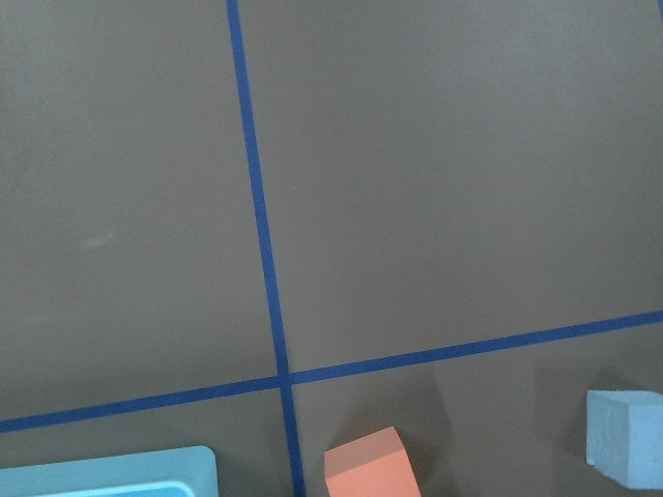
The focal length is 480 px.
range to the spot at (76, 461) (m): 0.40
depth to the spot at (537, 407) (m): 0.42
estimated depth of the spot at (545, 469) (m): 0.42
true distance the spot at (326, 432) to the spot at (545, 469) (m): 0.19
